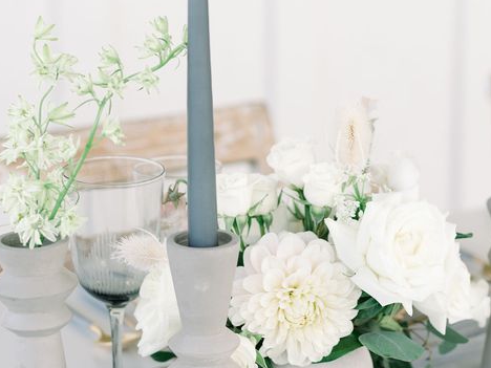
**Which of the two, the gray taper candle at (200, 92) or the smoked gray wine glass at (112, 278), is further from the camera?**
smoked gray wine glass

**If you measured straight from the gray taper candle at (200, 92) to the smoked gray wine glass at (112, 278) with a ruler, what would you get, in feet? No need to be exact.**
1

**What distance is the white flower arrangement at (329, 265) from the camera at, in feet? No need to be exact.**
4

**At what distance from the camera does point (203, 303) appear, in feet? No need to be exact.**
4

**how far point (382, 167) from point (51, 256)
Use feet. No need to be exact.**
1

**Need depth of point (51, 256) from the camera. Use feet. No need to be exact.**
4

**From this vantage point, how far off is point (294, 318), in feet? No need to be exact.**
4

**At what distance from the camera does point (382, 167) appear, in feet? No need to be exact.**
5

